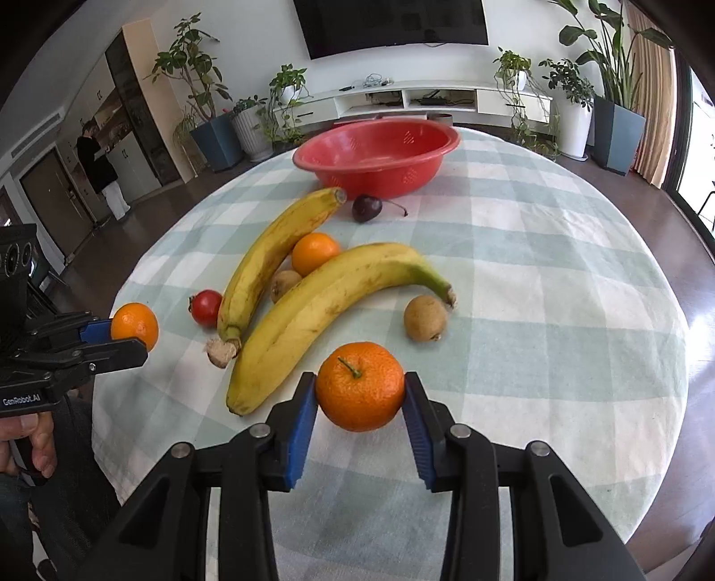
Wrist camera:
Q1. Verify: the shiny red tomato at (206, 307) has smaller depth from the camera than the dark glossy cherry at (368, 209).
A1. yes

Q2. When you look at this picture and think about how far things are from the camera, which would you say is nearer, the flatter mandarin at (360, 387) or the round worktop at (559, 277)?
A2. flatter mandarin

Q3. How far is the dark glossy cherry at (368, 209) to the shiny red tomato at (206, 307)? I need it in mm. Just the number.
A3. 163

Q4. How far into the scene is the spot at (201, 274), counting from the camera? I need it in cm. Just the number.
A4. 25.5

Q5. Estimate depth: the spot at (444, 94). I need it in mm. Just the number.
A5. 1488

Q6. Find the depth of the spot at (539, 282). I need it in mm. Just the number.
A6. 169

